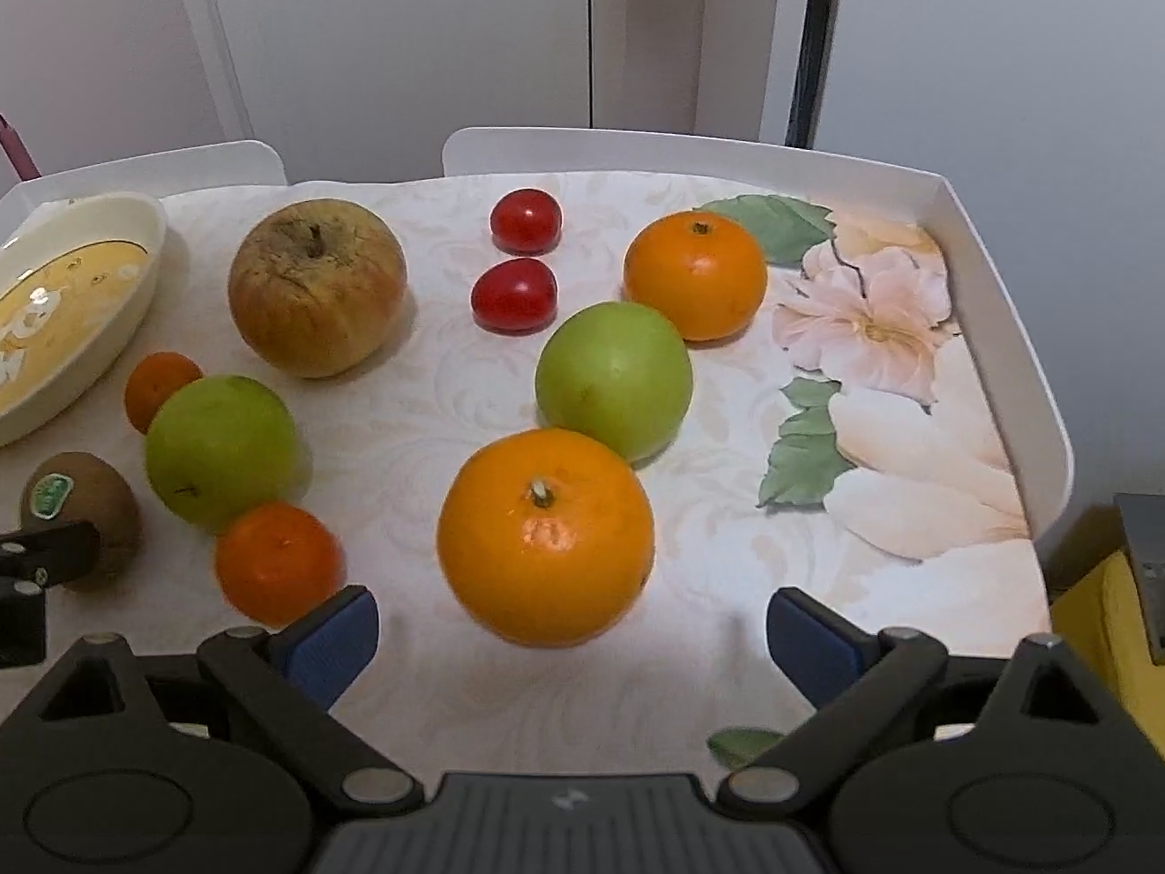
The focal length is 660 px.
Taking image rows numbered from the bottom, is the row of the green fruit at (615, 372) minus the row of the orange at (547, 519) negative or positive? Positive.
Once the picture is rotated 180 degrees, which would have the larger top-origin y pixel value, the green fruit at (615, 372) or the orange at (547, 519)? The green fruit.
